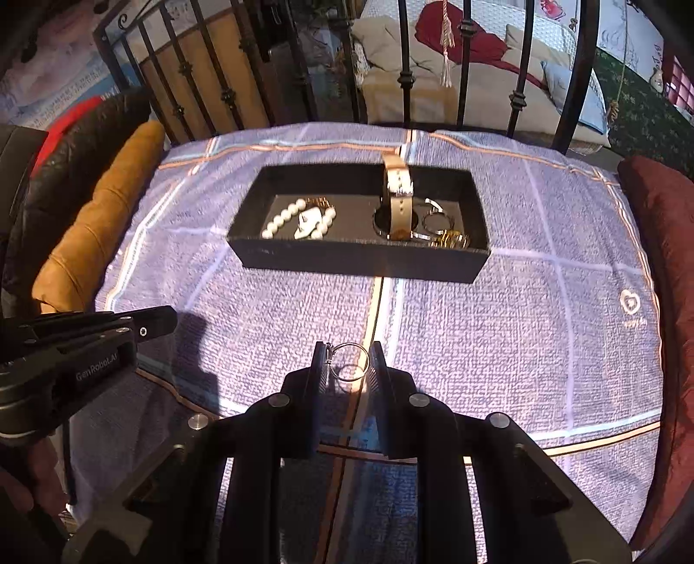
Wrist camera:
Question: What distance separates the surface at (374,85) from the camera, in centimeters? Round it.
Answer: 79 cm

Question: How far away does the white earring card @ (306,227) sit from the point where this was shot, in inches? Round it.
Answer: 9 in

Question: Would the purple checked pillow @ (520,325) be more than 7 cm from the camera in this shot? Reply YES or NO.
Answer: YES

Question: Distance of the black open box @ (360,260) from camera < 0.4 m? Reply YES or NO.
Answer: YES

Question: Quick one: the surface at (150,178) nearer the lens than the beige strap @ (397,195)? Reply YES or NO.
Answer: NO

